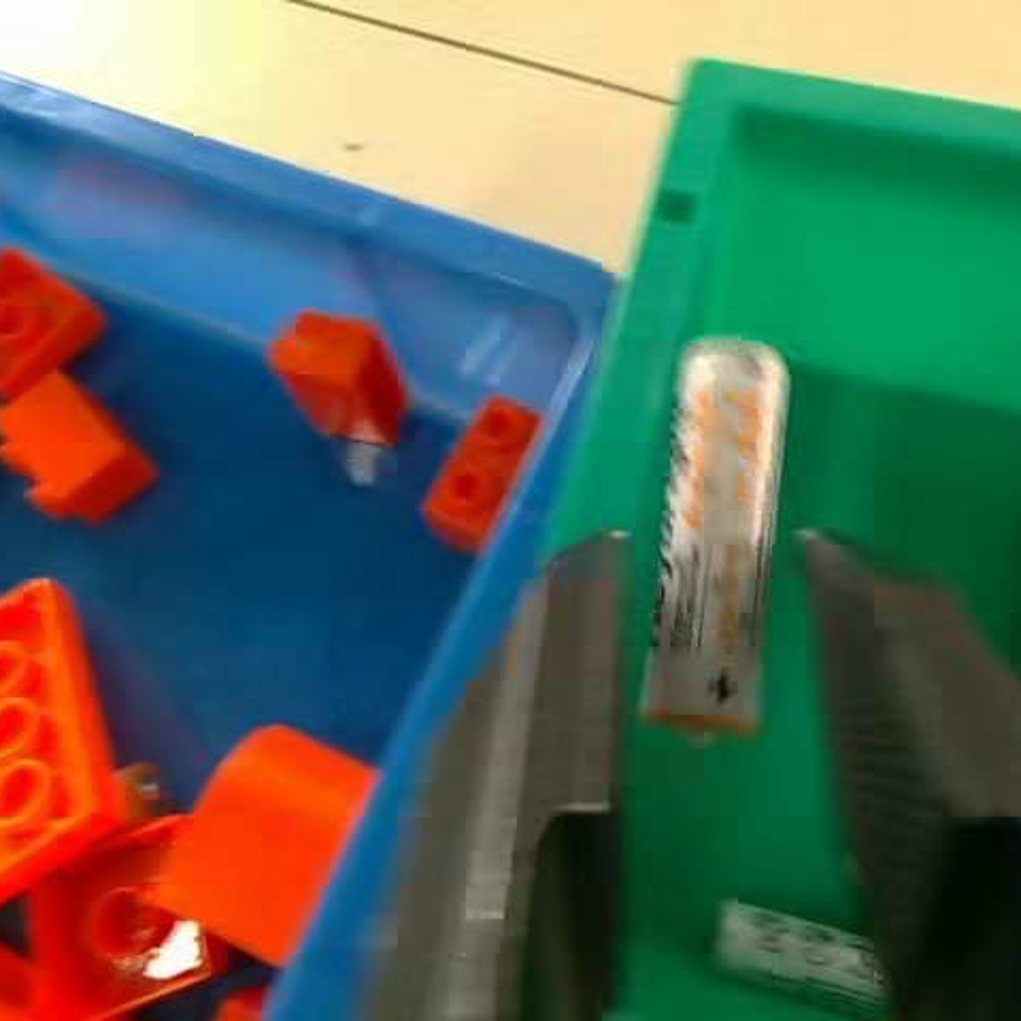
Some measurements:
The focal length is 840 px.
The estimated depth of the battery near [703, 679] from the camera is 113 millimeters.
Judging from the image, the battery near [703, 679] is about 56 millimeters long.
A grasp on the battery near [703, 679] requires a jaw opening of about 16 millimeters.
